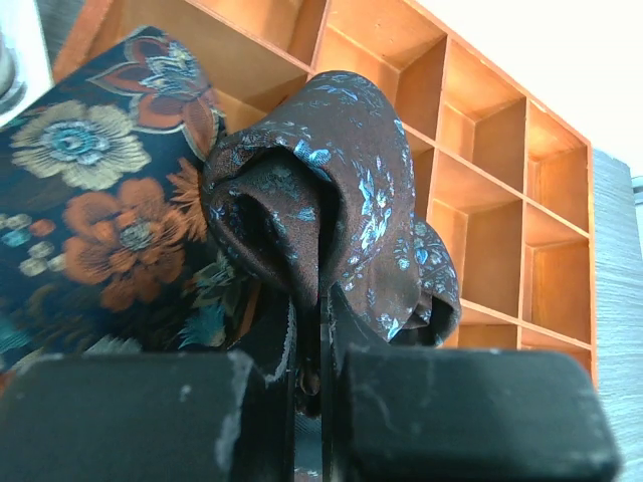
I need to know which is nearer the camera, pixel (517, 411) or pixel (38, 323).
Pixel (517, 411)
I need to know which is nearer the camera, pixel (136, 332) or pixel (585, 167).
Pixel (136, 332)
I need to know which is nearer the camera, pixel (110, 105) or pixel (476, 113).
Pixel (110, 105)
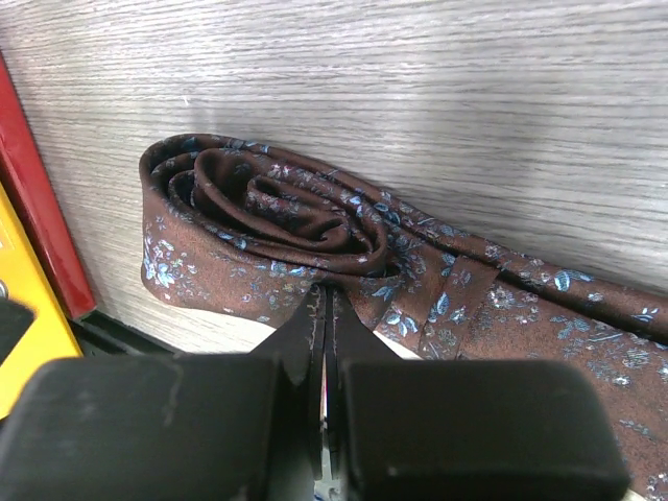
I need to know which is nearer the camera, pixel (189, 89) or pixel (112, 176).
Pixel (189, 89)
